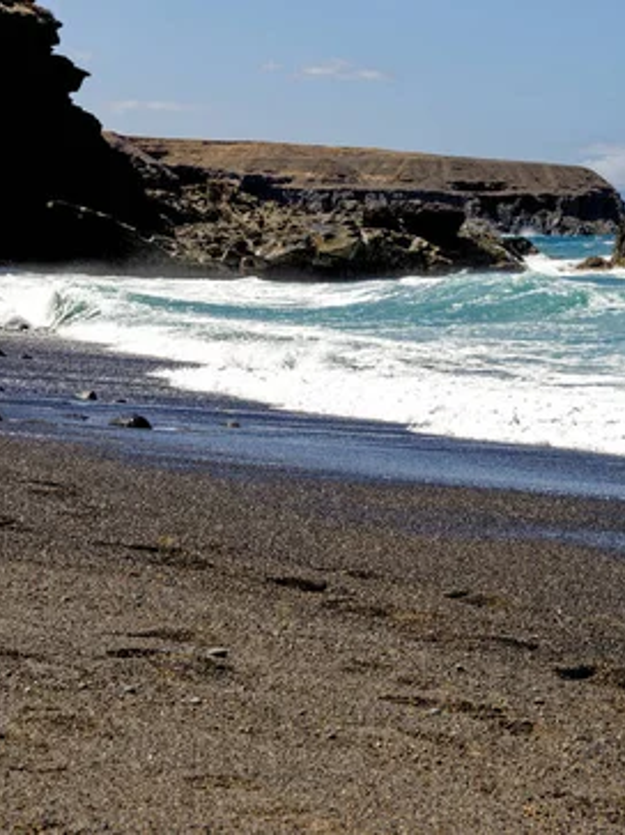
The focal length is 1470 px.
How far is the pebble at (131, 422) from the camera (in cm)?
1176.6
